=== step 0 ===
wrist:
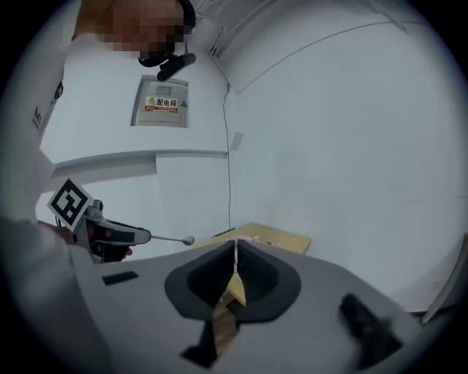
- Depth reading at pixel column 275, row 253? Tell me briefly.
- It's 7.6 centimetres away.
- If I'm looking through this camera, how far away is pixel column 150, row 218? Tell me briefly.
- Pixel column 150, row 218 sits about 76.6 centimetres away.
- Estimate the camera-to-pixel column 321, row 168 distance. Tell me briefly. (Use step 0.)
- Close to 58.6 centimetres.
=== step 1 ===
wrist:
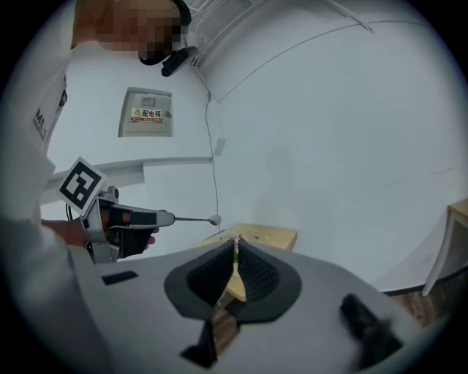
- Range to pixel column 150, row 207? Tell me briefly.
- Approximately 72.7 centimetres.
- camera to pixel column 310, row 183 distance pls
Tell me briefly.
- It's about 65.0 centimetres away.
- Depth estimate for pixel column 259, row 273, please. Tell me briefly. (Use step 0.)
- Approximately 6.9 centimetres.
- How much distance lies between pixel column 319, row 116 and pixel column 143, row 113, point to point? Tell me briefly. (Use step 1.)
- I get 137.6 centimetres.
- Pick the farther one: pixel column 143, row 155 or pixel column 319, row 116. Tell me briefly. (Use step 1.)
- Pixel column 143, row 155, by depth.
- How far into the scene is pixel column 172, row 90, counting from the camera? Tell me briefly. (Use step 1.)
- About 83.8 centimetres.
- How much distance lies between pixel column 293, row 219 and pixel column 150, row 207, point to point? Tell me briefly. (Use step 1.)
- It comes to 109.6 centimetres.
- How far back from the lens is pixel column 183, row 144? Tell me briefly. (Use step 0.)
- I'd say 80.4 centimetres.
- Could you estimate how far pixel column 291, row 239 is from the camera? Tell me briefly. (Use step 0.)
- It's 68.1 centimetres away.
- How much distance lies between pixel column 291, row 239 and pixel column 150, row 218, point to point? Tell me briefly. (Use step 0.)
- That's roughly 110.5 centimetres.
